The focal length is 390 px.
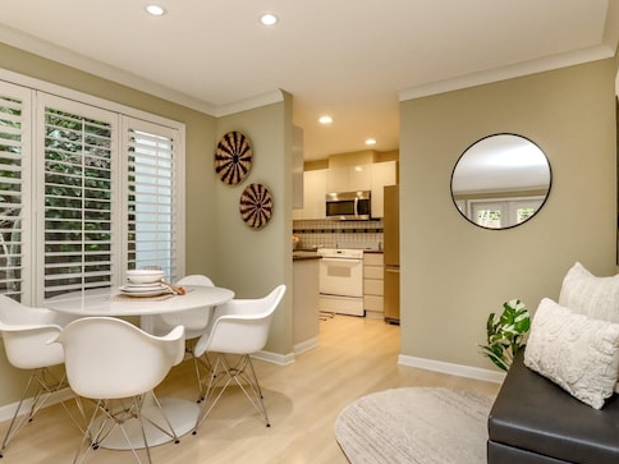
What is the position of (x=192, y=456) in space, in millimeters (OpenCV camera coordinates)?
(-637, 1221, 2054)

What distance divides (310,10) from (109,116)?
182 cm

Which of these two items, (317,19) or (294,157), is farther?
(294,157)

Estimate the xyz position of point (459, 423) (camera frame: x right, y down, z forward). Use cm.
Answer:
(93, 120, 244)

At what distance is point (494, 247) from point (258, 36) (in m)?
2.41

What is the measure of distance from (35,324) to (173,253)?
138cm

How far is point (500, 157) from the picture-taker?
3172 mm

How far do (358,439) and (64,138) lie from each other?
9.35 feet

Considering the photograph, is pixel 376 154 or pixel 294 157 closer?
pixel 294 157

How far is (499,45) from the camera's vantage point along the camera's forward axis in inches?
110

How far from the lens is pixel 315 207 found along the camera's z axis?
20.9ft

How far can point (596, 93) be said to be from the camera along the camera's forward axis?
2.84 metres

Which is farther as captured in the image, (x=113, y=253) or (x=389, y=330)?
(x=389, y=330)

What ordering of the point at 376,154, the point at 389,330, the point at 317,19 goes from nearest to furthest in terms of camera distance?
the point at 317,19 → the point at 389,330 → the point at 376,154

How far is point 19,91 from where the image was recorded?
2.53 metres

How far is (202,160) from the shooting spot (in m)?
3.95

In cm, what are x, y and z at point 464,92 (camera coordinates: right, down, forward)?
(129, -116, 333)

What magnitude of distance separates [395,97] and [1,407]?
398 cm

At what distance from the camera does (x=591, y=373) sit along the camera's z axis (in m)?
1.57

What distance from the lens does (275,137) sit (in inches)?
145

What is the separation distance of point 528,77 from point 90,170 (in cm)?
344

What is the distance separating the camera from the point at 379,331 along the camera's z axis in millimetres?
4843

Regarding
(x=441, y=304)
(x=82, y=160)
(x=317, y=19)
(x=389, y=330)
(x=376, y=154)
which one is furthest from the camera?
(x=376, y=154)
